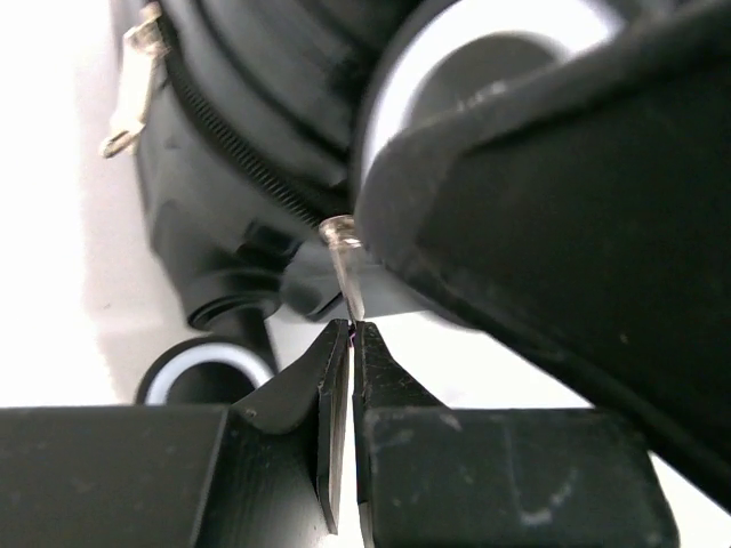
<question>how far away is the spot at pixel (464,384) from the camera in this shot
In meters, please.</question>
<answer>It's about 0.29m away.</answer>
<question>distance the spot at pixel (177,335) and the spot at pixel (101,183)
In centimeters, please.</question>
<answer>Roughly 9cm in a straight line.</answer>
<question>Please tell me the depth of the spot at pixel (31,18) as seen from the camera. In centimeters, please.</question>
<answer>It's roughly 25cm from the lens.</answer>
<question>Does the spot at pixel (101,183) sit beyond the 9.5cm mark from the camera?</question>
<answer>yes</answer>
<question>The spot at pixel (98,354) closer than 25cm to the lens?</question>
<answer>yes</answer>
